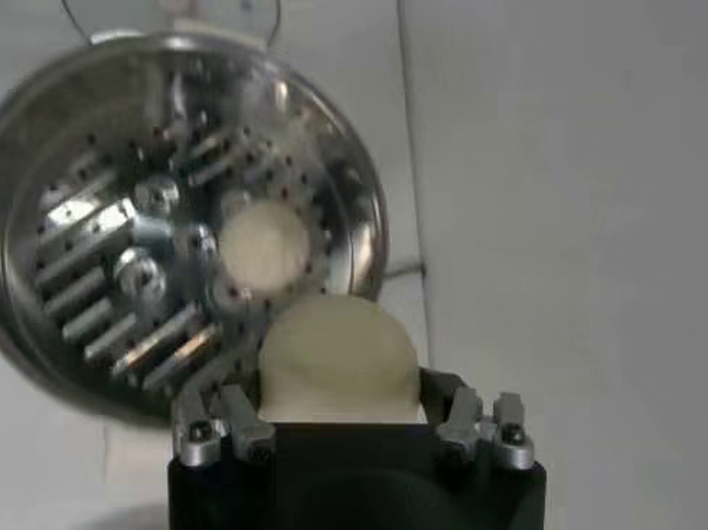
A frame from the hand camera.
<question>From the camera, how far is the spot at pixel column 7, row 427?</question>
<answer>About 43.2 centimeters</answer>
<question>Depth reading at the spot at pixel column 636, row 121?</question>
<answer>About 36.6 centimeters</answer>
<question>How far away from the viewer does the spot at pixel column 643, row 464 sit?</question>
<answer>About 33.5 centimeters</answer>
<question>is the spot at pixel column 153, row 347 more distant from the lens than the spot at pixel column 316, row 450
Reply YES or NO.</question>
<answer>YES</answer>
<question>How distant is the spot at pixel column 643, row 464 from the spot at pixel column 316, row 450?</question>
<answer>About 28.8 centimeters</answer>
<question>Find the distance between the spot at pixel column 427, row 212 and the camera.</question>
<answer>About 65.4 centimeters</answer>
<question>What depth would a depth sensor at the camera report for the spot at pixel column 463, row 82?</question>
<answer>About 60.0 centimeters</answer>
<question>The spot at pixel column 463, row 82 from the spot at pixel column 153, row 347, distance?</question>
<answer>About 48.0 centimeters</answer>
